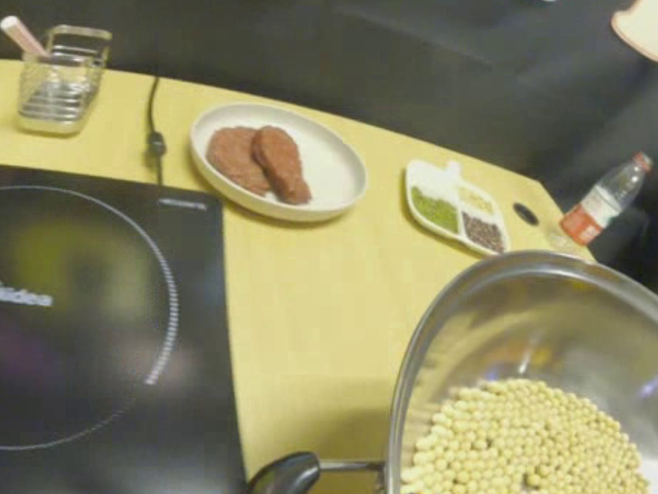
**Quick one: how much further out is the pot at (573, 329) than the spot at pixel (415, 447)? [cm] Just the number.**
6.3

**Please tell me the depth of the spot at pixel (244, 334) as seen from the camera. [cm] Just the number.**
34.6

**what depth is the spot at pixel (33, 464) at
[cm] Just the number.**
17.1

